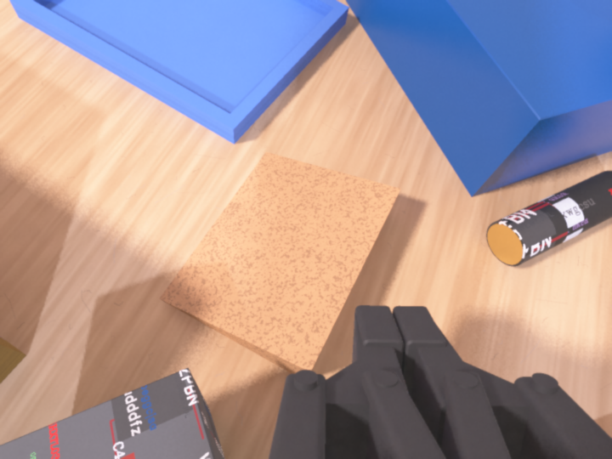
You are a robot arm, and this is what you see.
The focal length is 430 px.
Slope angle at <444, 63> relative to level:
90 deg
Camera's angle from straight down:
28 deg
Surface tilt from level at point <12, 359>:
90 deg
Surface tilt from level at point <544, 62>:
0 deg
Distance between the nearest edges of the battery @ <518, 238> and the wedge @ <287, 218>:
4.4 centimetres
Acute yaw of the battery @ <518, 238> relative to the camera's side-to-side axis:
27 deg
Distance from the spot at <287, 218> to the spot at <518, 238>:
9.6 centimetres
